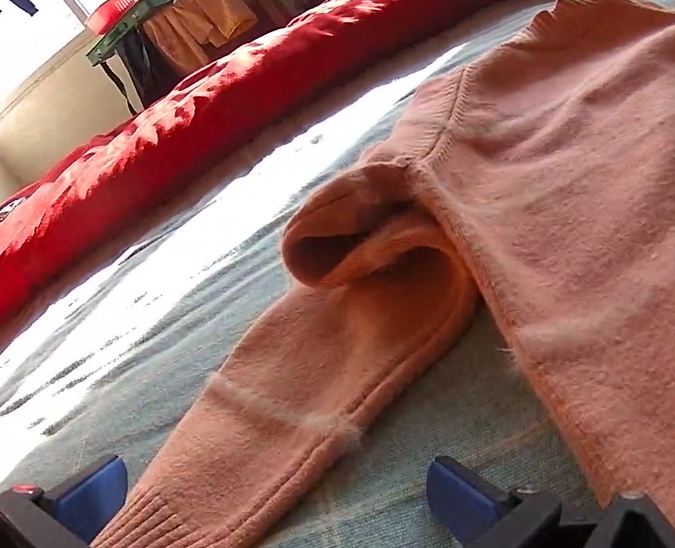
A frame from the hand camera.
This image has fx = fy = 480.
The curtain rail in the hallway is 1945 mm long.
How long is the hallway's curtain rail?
1945 mm
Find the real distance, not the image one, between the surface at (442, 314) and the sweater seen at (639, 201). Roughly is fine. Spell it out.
eleven centimetres
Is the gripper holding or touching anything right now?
The gripper's jaws are open and don't seem to be gripping anything, though one is right beside the sleeve's cuff.
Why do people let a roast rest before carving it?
Resting lets the juices settle back through the meat, so less runs out when it's cut.
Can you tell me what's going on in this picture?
A salmon-pink knitted top lies on a sunlit, grey-green bed with a bunched red cloth along the far side, seen from between two gripper jaws.
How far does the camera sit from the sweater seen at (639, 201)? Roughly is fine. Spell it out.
eighteen centimetres
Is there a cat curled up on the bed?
No, there's no cat.
